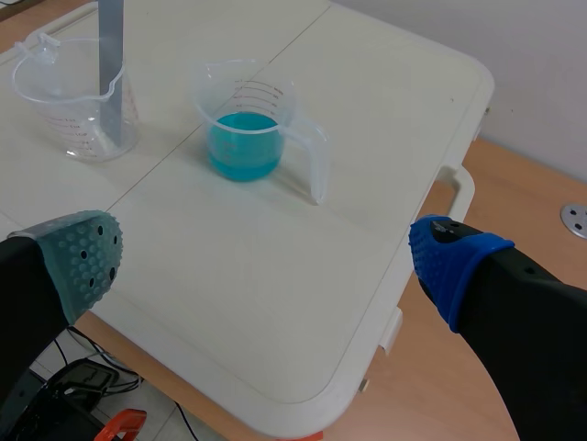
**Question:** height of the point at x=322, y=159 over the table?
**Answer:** approximately 50 mm

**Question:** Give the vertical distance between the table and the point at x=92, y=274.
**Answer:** approximately 200 mm

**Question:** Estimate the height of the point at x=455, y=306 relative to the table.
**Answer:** approximately 209 mm

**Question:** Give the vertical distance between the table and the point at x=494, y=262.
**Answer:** approximately 226 mm

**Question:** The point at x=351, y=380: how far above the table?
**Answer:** approximately 0 mm

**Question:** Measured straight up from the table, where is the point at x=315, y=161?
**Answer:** approximately 49 mm

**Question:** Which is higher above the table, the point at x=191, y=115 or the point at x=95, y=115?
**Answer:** the point at x=95, y=115

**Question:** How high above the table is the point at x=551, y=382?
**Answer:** approximately 229 mm

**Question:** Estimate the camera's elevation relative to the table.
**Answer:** approximately 297 mm

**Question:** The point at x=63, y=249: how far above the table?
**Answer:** approximately 213 mm

